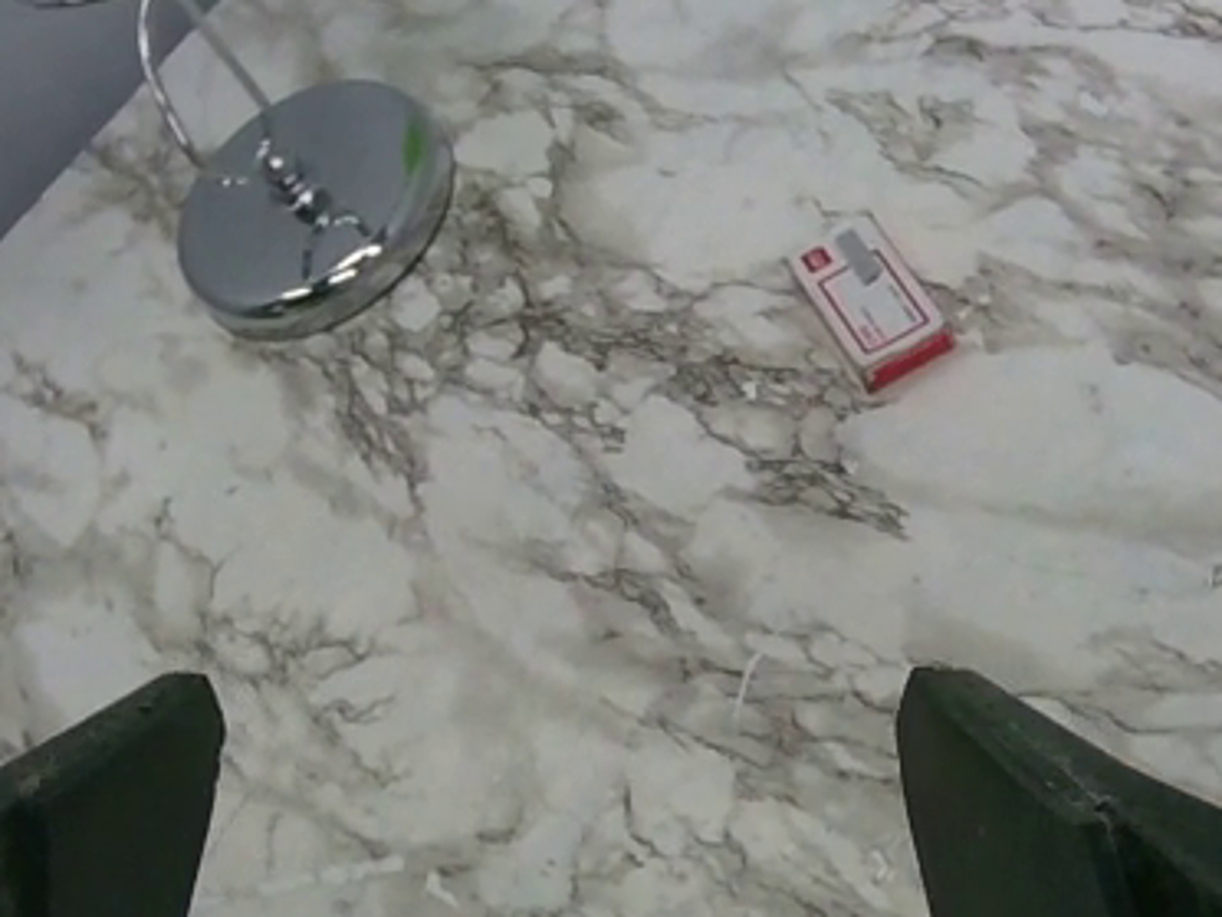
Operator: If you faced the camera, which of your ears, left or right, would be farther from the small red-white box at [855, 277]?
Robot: Right
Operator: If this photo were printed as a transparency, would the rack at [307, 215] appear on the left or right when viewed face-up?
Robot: Left
